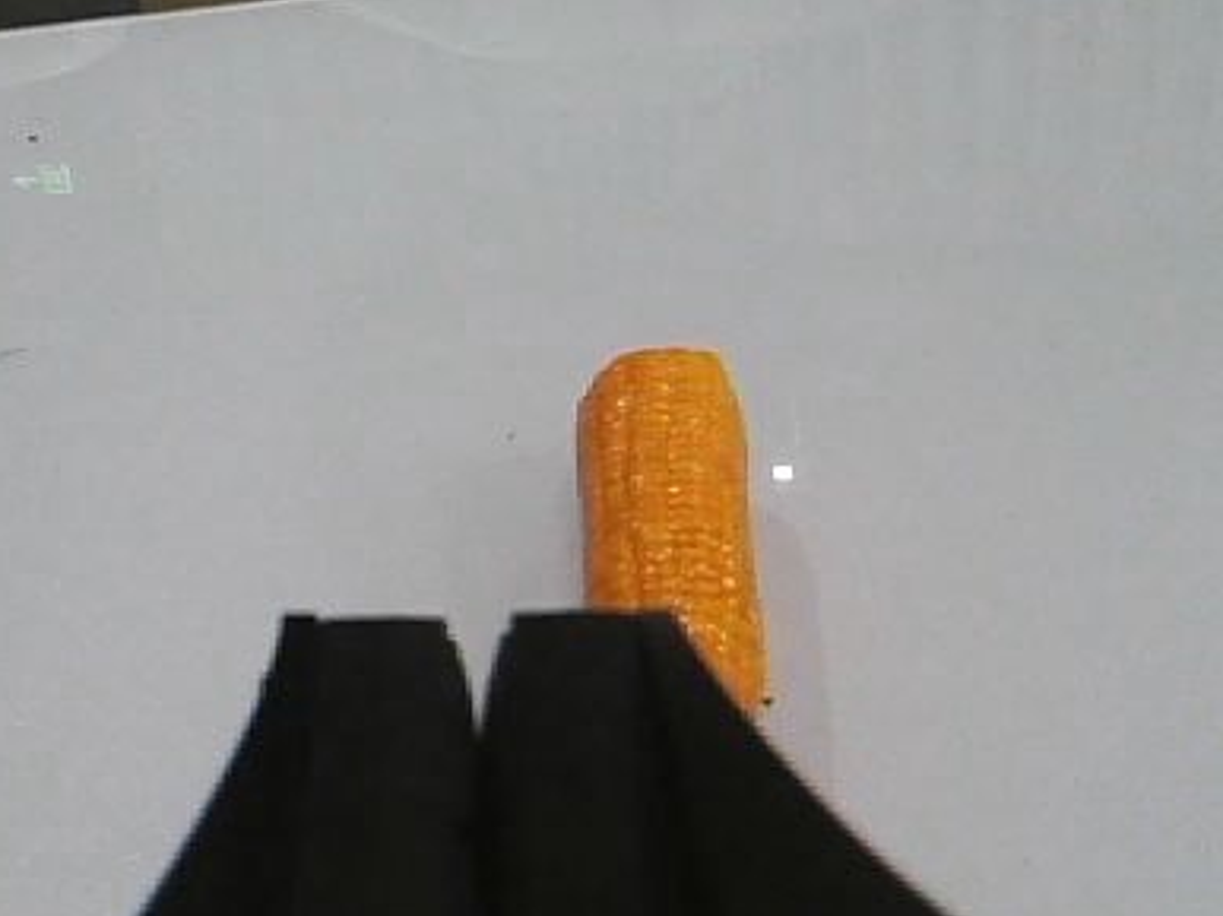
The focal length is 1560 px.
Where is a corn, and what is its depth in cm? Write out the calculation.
Position in the image: (673, 508)
Opposite edges: (583, 544), (756, 528)
Apparent size = √((756 − 583)² + (544 − 528)²) = 174 px
True size ≈ 4.0 cm
Depth = focal length × true size / apparent size = 1560 × 4.0 / 174 = 35.9 cm
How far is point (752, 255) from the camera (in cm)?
53.6
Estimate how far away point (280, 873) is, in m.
0.090
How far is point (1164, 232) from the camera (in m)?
0.508
